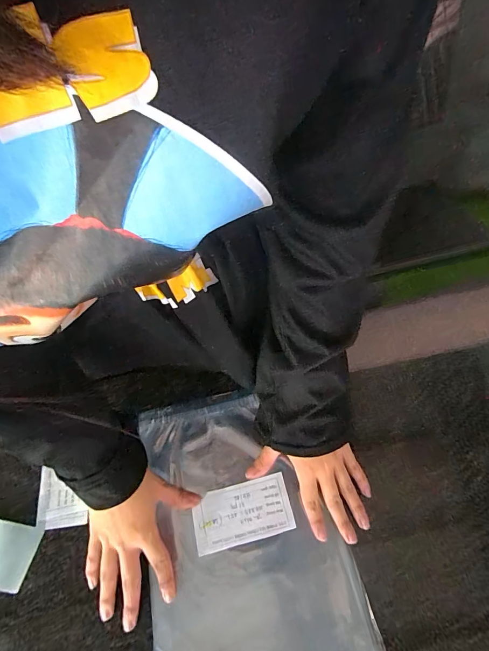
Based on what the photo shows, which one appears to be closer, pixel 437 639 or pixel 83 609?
pixel 437 639

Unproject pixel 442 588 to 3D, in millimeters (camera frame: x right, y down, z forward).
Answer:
(193, 256, 344)

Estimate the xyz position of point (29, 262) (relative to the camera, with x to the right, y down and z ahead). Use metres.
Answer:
(-0.101, -0.029, 0.166)

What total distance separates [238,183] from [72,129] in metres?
0.07

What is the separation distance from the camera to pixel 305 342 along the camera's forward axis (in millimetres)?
329

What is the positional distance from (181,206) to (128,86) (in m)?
0.04

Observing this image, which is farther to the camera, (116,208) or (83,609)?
(83,609)

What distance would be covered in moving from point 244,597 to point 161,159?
0.42m

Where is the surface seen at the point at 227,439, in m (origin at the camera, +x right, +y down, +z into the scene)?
(-0.020, 0.136, 0.422)

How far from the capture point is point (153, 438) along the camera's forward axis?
0.43m

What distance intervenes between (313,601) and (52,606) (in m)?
0.26

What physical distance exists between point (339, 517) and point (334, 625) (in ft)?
0.31

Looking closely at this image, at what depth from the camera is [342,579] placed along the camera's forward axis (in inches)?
14.05

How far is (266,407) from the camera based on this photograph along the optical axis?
378 millimetres

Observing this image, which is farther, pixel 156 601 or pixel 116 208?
pixel 156 601

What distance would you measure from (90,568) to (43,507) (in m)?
0.10

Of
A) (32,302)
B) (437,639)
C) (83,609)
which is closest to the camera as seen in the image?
(32,302)

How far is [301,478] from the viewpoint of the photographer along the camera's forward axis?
0.37 metres

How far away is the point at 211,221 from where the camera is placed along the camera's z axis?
0.14 metres

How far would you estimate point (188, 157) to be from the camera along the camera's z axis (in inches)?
5.00

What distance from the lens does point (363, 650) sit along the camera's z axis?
0.32 meters

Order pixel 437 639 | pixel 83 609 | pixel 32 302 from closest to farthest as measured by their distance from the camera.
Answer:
pixel 32 302, pixel 437 639, pixel 83 609

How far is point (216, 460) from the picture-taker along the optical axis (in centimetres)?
41.4
